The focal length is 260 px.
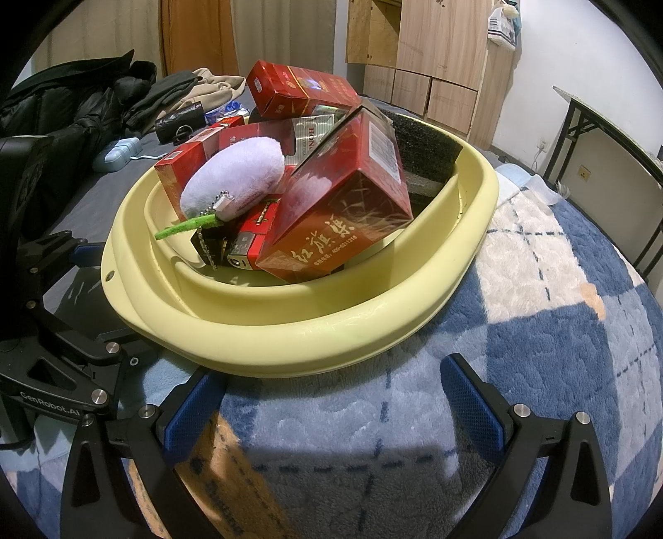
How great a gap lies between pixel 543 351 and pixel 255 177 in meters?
0.16

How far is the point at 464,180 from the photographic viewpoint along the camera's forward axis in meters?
0.15

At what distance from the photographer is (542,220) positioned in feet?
0.50

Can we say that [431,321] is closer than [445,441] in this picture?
No

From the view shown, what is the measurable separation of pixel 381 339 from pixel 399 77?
6.370ft

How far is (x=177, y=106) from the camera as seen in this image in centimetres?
30.1

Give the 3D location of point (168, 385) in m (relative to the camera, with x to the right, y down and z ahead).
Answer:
(-0.078, 0.045, 0.097)

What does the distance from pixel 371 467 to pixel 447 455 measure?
0.03m

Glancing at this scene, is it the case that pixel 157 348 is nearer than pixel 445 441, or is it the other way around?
pixel 445 441

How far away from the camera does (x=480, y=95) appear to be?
0.97 metres

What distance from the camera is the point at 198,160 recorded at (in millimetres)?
135

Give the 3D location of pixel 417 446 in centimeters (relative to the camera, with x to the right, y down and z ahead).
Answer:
(3.2, 6.0, 8.2)

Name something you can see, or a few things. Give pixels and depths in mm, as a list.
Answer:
- lighter (240, 255): 102 mm
- blue checked blanket (539, 331): 104 mm

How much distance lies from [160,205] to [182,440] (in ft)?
0.52

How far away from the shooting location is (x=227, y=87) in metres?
0.35

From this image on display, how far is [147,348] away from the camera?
10.3 centimetres

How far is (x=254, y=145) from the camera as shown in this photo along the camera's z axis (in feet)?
0.34

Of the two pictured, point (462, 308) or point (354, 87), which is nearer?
point (462, 308)
